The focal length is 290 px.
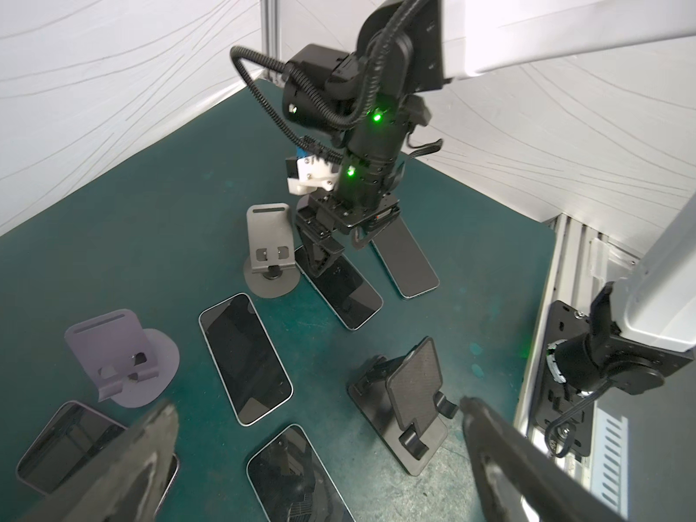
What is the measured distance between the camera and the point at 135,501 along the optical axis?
0.07 meters

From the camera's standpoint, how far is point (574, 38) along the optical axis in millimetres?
183

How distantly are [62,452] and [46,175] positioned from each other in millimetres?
368

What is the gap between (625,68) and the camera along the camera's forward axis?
1.475ft

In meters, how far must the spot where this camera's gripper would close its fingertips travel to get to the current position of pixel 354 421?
0.30

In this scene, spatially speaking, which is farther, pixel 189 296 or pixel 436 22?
pixel 189 296

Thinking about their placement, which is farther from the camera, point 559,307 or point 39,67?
point 559,307

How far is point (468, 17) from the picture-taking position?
0.18m

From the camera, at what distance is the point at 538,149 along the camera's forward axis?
569mm

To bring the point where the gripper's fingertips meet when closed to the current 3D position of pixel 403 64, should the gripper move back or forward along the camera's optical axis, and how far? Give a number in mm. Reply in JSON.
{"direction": "forward", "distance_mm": 113}

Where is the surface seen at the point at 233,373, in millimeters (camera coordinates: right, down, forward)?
(-145, 132, 357)

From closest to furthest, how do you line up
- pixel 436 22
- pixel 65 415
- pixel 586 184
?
pixel 436 22 → pixel 65 415 → pixel 586 184

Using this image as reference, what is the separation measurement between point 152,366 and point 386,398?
0.897ft

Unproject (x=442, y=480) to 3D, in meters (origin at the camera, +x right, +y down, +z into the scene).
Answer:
(0.105, 0.234, 0.353)

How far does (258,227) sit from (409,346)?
257 mm

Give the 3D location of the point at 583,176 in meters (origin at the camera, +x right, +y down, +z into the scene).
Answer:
(0.418, -0.142, 0.565)

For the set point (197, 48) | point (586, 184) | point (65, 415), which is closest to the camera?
point (65, 415)

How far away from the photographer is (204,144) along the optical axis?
0.54 meters

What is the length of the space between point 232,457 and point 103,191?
437 millimetres

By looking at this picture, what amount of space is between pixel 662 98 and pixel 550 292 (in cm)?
29.4

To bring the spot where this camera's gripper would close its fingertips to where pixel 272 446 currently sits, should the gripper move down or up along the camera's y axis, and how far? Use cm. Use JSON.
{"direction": "down", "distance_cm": 14.8}

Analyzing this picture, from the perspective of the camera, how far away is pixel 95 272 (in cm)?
37.9

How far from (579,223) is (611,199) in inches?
2.49

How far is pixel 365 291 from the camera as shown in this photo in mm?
452

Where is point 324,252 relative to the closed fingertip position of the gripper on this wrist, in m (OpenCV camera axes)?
(-0.020, -0.058, 0.243)

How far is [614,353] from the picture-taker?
352 mm

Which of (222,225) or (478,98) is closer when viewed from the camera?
(222,225)
